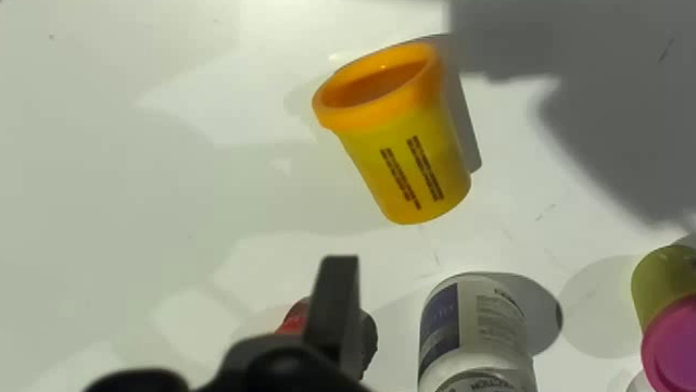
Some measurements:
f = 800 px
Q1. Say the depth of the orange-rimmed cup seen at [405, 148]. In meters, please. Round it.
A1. 0.29 meters

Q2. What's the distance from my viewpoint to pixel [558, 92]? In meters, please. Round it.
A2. 0.31 meters

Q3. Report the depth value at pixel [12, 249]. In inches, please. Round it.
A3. 15 inches

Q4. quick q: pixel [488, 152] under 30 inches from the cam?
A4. yep

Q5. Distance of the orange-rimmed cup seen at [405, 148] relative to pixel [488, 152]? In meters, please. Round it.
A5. 0.06 meters

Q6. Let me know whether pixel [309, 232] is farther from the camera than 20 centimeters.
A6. yep

